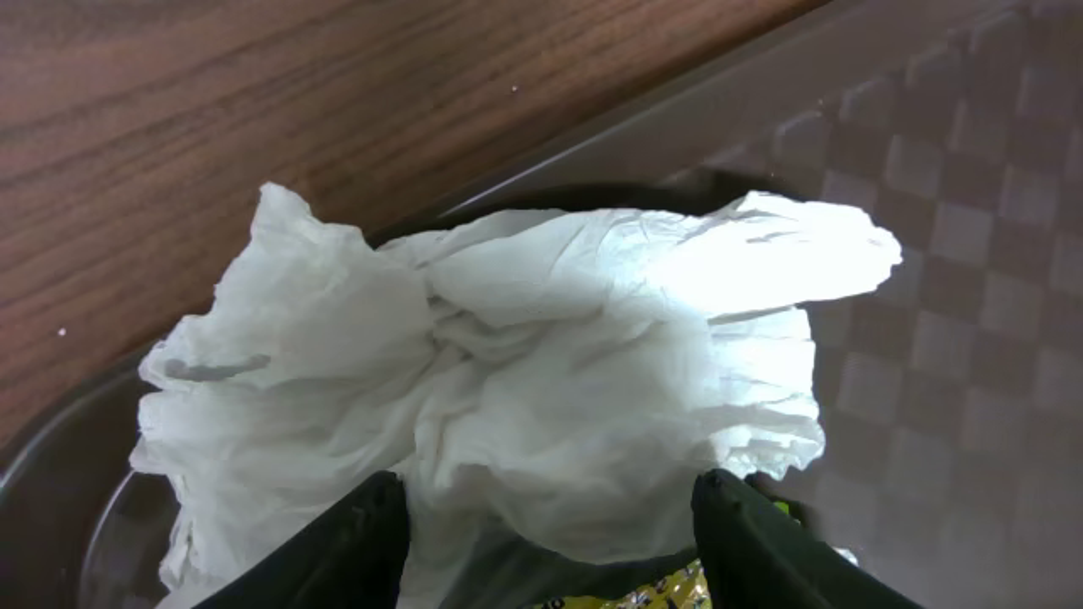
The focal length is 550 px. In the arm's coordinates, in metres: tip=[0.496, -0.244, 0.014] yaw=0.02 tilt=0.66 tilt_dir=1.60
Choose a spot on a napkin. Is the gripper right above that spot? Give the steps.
Napkin: pixel (506, 354)
Where the gripper would land: (540, 499)
Offset right in the picture ~ -0.005 m
Offset up in the picture ~ 0.025 m
Picture right, in the arm's axes = (cos(yaw), sin(yaw)) = (cos(0.02), sin(0.02)) = (1.000, 0.020)
Picture up, in the arm's axes = (-sin(yaw), cos(yaw)) = (-0.020, 1.000)
Move = offset right * picture right + offset up * picture up = -0.005 * (1.000, 0.020) + 0.025 * (-0.020, 1.000) = (-0.005, 0.025) m
Goal = tip + move = (0.496, -0.244) + (-0.005, 0.025) = (0.491, -0.219) m
Length of the move = sqrt((-0.005)**2 + 0.025**2) = 0.025 m
Lined up (within 0.02 m)? 0.025 >= 0.02, so no
